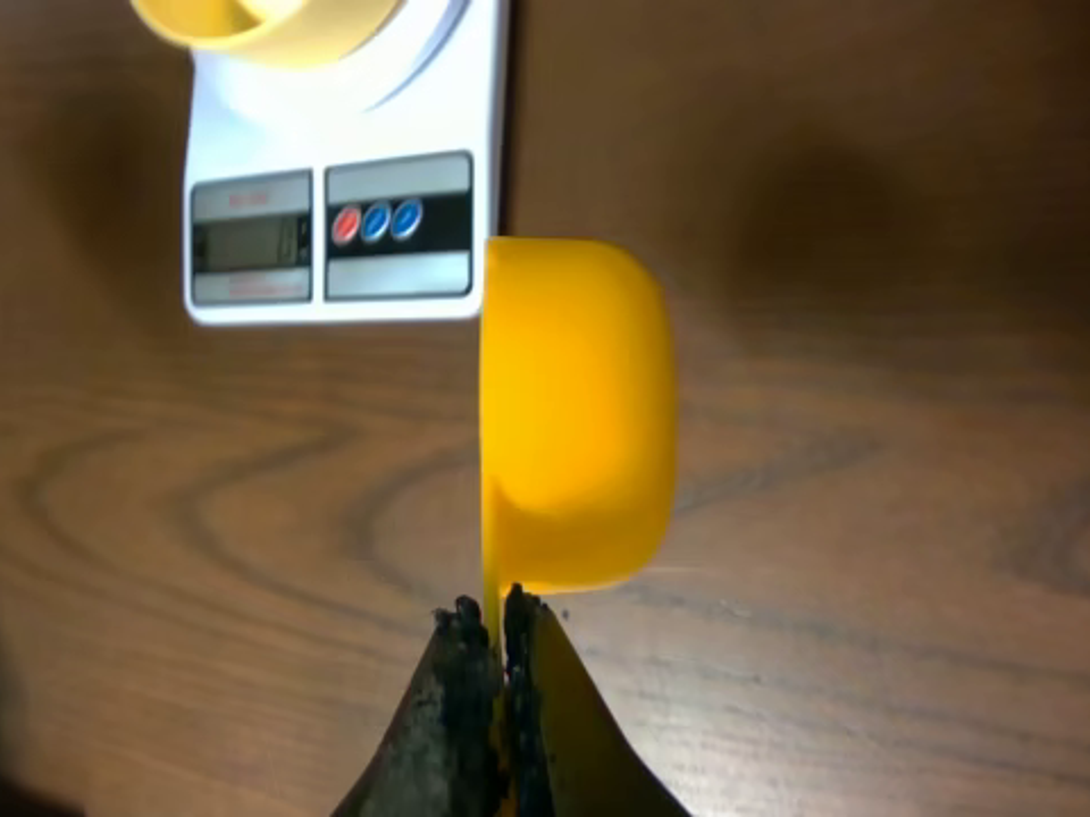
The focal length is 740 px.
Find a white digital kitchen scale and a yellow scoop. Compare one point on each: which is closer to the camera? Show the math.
White digital kitchen scale: pixel (339, 207), depth ≈ 30.2 cm
Yellow scoop: pixel (577, 361), depth ≈ 10.2 cm
Comparison: 10.2 < 30.2
Closer to the camera: yellow scoop
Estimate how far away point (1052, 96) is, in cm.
22.2
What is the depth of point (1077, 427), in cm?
21.2
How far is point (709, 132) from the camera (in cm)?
26.3
